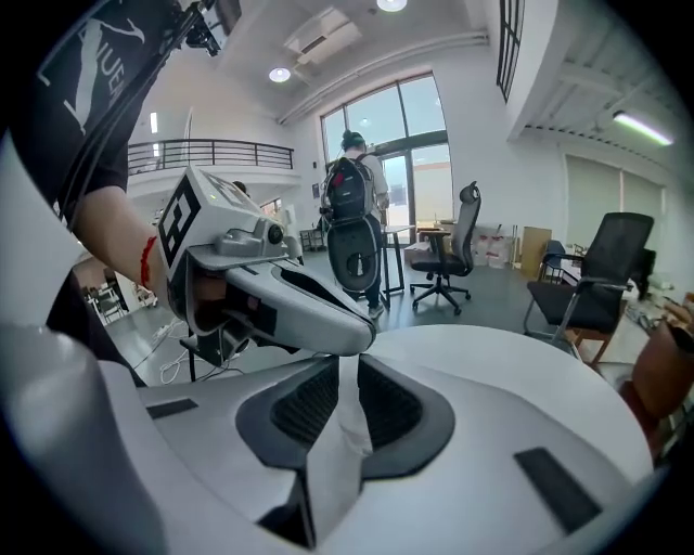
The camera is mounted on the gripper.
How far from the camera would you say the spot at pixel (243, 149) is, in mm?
It's roughly 3684 millimeters from the lens.
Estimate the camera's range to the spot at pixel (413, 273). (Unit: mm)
Around 2411 millimeters.
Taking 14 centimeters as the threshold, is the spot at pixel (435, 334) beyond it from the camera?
Yes.
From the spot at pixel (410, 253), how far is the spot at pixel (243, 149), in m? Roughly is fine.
It comes to 5.55 meters.
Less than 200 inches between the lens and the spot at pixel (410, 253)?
Yes.
